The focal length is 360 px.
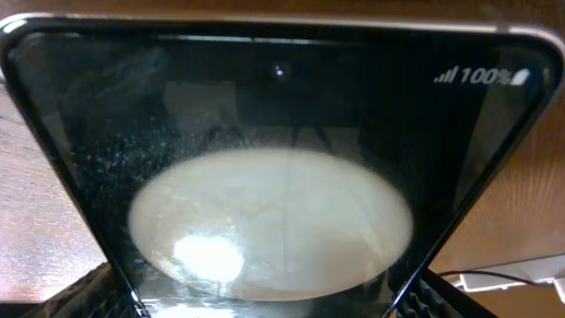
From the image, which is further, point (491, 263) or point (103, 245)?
point (491, 263)

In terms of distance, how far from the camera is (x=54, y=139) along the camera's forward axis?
55mm

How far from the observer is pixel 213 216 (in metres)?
0.068

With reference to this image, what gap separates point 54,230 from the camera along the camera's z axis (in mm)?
152

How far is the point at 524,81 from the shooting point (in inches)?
1.99

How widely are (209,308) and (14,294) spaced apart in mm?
277

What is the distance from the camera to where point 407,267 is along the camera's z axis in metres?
0.084

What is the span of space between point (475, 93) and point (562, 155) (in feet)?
0.398

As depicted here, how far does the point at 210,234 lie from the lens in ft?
0.237

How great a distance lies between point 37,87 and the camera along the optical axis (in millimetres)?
49

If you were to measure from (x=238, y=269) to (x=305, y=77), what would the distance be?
50mm

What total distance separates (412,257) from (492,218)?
7.15 inches

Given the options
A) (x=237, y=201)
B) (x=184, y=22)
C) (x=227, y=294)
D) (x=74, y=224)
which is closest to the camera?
(x=184, y=22)

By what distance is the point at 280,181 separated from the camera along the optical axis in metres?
0.062

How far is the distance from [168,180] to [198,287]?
38mm

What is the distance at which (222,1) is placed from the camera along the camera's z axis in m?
0.047

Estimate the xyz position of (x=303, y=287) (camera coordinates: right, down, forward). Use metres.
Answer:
(0.005, 0.032, 0.089)

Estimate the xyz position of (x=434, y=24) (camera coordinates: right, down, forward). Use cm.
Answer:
(2.0, -1.8, 4.7)

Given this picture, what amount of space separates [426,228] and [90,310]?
0.072 m

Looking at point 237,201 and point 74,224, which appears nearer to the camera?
point 237,201

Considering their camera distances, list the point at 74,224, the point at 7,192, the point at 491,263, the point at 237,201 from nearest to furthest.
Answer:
1. the point at 237,201
2. the point at 7,192
3. the point at 74,224
4. the point at 491,263

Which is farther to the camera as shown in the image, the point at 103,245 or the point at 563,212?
the point at 563,212

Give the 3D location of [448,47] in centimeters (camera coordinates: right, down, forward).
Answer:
(2.2, -1.5, 4.8)
